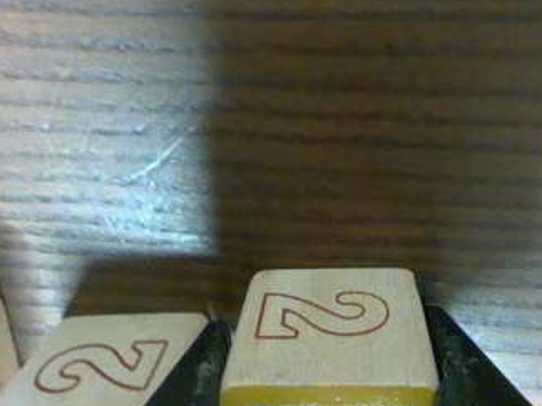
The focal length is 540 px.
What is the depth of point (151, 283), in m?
0.101
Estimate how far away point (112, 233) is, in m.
0.098
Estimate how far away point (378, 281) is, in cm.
9.4
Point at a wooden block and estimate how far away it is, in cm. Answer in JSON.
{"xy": [330, 371], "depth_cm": 7.5}
